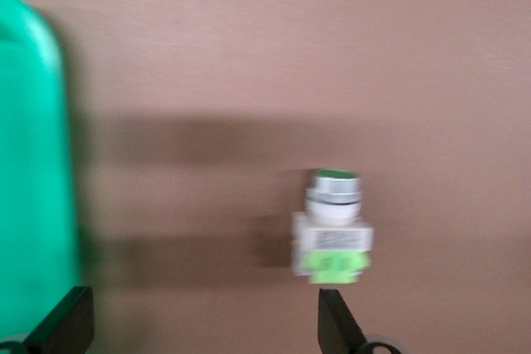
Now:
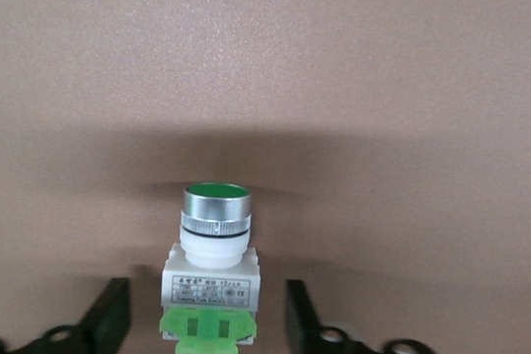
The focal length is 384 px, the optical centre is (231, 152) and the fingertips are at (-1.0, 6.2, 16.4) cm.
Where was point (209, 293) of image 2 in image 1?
[337, 241]
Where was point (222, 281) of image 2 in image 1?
[344, 233]
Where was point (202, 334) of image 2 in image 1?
[333, 268]
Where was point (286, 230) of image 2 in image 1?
[376, 198]
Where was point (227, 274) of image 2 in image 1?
[348, 228]
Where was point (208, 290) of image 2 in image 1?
[336, 239]
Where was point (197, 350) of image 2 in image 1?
[329, 279]
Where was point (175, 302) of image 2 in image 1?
[316, 248]
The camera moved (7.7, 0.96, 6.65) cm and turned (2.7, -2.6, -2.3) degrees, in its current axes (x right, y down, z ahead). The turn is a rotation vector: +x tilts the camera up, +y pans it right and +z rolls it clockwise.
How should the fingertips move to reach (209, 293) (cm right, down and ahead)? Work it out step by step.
In image 1: (337, 241)
Lens distortion: small
With the camera's turn undone = (337, 241) rotated by (-2.7, 2.6, 2.3) degrees = (353, 266)
Shift in x = 353 − 209 = 144 px
Pixels from centre = 353 − 231 = 122 px
Depth = (focal length × move right − pixels from centre × move ahead) / shift = (384 × 7.7 − 122 × 6.65) / 144 = (2956.8 − 811.3) / 144 = 2145.5 / 144 = 14.9 cm
Right of the camera = (x − centre x) × depth / focal length = (209 − 231) × 14.9 / 384 = -0.9 cm
Down from the camera = (y − centre y) × depth / focal length = (293 − 152) × 14.9 / 384 = 5.5 cm
Offset = (right, down, depth) − fingertips = (-0.9, 5.5, 14.9) − (-1.0, 6.2, 16.4) = (0.1, -0.7, -1.5) cm
Between the fingers? yes
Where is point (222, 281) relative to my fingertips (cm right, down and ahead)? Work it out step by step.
In image 1: (344, 233)
Lens distortion: small
With the camera's turn undone = (344, 233) rotated by (-2.7, 2.6, 2.3) degrees = (361, 258)
Shift in x = 361 − 222 = 139 px
Pixels from centre = 361 − 231 = 130 px
Depth = (focal length × move right − pixels from centre × move ahead) / shift = (384 × 7.7 − 130 × 6.65) / 139 = (2956.8 − 864.5) / 139 = 2092.3 / 139 = 15.1 cm
Right of the camera = (x − centre x) × depth / focal length = (222 − 231) × 15.1 / 384 = -0.4 cm
Down from the camera = (y − centre y) × depth / focal length = (281 − 152) × 15.1 / 384 = 5.1 cm
Offset = (right, down, depth) − fingertips = (-0.4, 5.1, 15.1) − (-1.0, 6.2, 16.4) = (0.6, -1.1, -1.3) cm
Between the fingers? maybe
